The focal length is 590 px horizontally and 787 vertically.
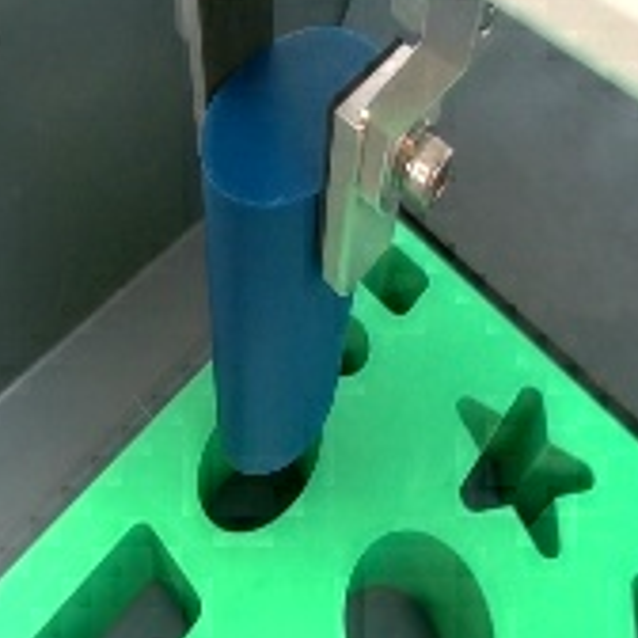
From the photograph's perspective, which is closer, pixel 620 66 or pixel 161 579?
pixel 620 66

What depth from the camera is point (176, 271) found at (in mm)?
325

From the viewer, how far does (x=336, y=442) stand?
0.237 meters

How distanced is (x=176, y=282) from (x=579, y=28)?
273 mm

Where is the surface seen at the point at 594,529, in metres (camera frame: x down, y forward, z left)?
(0.060, 0.237, -0.105)

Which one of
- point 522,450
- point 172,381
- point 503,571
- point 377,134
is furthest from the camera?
point 172,381

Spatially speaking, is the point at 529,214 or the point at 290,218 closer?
the point at 290,218

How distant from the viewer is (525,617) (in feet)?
0.715

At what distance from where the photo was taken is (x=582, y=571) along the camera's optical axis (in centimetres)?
22.9

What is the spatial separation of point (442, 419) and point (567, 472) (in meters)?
0.055

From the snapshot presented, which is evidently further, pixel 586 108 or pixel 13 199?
pixel 586 108

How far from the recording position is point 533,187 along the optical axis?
333mm

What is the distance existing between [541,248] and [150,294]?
0.699 ft

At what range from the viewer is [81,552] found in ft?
0.666

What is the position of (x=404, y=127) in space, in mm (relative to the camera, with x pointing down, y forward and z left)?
(-26, 106, -15)

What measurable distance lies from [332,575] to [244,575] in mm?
31

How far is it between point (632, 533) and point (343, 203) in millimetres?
185

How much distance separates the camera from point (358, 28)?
0.372m

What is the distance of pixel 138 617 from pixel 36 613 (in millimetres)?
57

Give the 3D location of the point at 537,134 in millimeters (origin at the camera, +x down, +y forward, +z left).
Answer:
(-75, 331, -118)

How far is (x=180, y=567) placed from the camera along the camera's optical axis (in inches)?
8.17

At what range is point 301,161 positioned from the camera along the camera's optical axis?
4.89 inches

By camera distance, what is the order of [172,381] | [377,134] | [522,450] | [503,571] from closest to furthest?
[377,134], [503,571], [522,450], [172,381]
